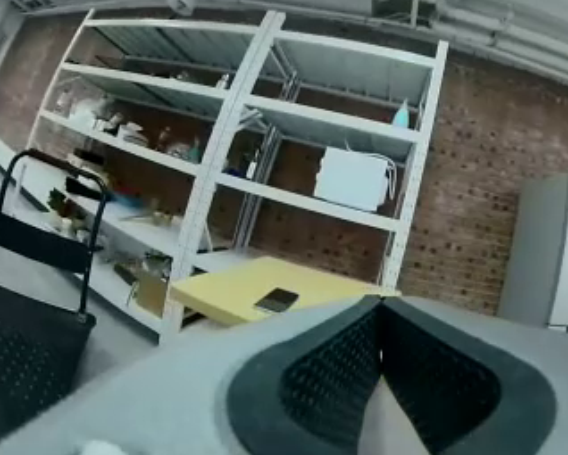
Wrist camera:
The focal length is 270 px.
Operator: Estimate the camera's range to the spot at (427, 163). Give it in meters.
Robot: Roughly 1.624 m
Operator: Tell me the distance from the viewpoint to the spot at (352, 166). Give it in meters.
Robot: Roughly 1.163 m
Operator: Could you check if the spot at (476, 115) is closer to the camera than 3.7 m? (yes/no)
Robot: Yes
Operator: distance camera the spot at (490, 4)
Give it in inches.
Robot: Roughly 46.4 in
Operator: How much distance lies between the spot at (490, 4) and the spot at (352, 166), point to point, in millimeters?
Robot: Roughly 1831 mm
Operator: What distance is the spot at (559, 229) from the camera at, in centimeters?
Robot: Roughly 91.9 cm
